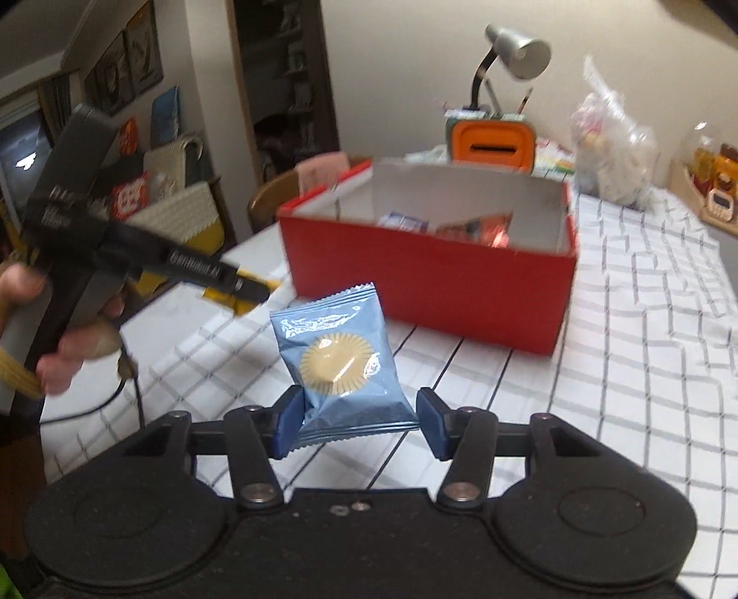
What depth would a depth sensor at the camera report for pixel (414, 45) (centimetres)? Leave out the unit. 90.3
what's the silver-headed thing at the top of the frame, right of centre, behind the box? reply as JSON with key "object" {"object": "desk lamp"}
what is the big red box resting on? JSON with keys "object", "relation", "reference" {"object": "red box", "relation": "on", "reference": "table with a white checked cloth"}
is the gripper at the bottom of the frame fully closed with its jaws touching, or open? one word Open
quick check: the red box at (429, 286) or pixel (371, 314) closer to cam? pixel (371, 314)
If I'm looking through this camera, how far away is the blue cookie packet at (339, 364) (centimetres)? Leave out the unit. 14.5
